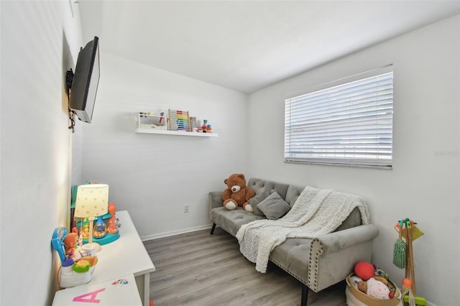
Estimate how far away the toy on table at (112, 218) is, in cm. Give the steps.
Opposite edges: (112, 202), (112, 233)
Real size ≈ 25.2 cm
Size in pixels = 233 − 202 = 31 px
Focal length ≈ 210 px
Distance from the camera = focal length × real size ÷ size in pixels = 210 × 25.2 ÷ 31 = 170.7 cm
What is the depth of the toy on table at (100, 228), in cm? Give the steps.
Opposite edges: (100, 216), (99, 238)
Real size ≈ 17.3 cm
Size in pixels = √((100 − 99)² + (238 − 216)²) = 22 px
Distance from the camera = focal length × real size ÷ size in pixels = 210 × 17.3 ÷ 22 = 165.1 cm
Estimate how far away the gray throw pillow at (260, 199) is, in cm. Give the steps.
Opposite edges: (265, 188), (257, 215)
Real size ≈ 39.3 cm
Size in pixels = √((265 − 257)² + (215 − 188)²) = 28 px
Distance from the camera = focal length × real size ÷ size in pixels = 210 × 39.3 ÷ 28 = 294.8 cm
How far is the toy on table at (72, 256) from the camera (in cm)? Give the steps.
Opposite edges: (63, 226), (63, 288)
Real size ≈ 30.5 cm
Size in pixels = 288 − 226 = 62 px
Distance from the camera = focal length × real size ÷ size in pixels = 210 × 30.5 ÷ 62 = 103.3 cm
